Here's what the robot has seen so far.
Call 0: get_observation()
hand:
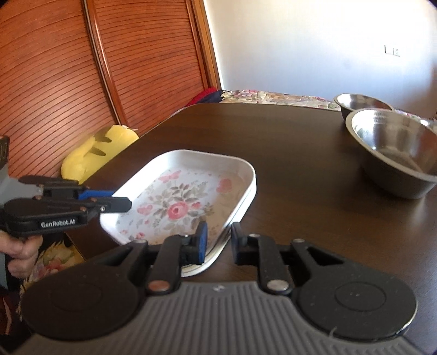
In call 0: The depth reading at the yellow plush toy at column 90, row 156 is 26.4 inches.
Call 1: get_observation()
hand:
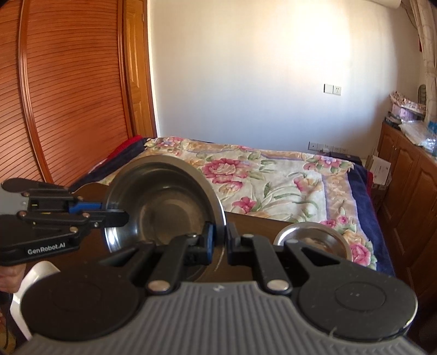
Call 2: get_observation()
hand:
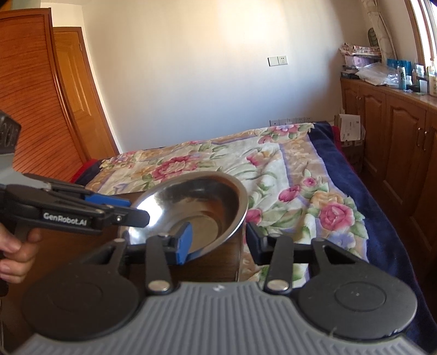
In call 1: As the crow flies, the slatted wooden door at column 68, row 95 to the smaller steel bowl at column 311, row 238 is 46.2 inches.
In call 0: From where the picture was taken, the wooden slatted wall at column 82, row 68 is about 24.3 inches away.
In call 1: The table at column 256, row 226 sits 14.7 inches from the camera.
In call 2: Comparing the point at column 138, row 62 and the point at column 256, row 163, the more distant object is the point at column 138, row 62.
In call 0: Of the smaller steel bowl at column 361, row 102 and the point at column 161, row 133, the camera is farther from the point at column 161, row 133.
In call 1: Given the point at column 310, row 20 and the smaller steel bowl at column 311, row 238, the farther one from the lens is the point at column 310, row 20.
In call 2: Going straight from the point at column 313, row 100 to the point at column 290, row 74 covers 12.8 inches.
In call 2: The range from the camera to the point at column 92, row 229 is 5.2 inches.
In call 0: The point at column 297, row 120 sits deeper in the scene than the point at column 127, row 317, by 13.6 inches.
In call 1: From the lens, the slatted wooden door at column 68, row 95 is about 30.0 inches away.
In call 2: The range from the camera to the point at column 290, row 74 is 61.9 inches.
